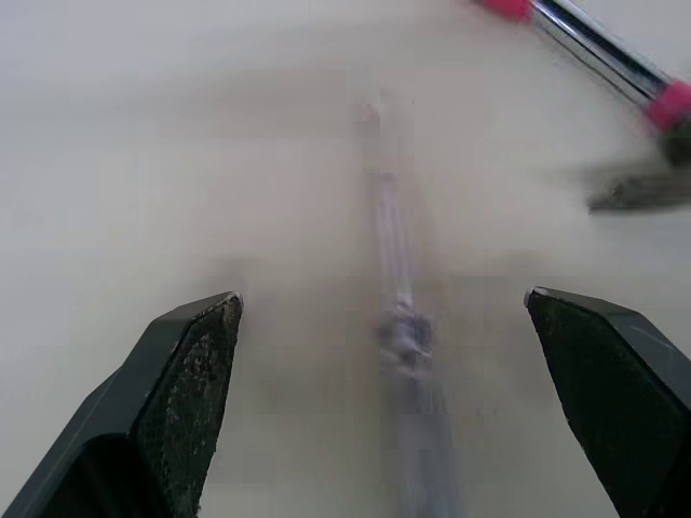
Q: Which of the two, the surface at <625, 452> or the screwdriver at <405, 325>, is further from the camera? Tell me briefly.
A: The screwdriver at <405, 325> is further.
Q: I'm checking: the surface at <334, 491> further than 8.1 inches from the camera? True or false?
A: False.
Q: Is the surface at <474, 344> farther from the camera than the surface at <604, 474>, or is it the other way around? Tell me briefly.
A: It would be the surface at <474, 344>.
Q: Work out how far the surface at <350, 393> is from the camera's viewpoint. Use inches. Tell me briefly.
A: 3.8 inches or so.
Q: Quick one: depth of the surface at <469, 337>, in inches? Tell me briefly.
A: I'd estimate 4.0 inches.
